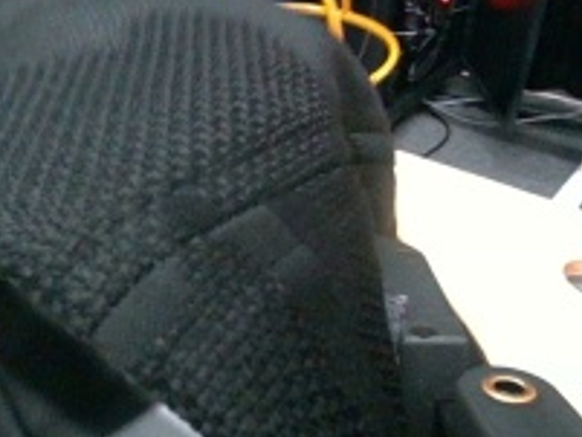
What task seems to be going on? The gripper seems to be held close to a dark knitted fabric item, perhaps to handle it.
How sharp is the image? Blurry and low resolution
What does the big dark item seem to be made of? Black knitted or woven fabric
What's the depth to the spot at pixel (369, 351)? Roughly 7.4 centimeters
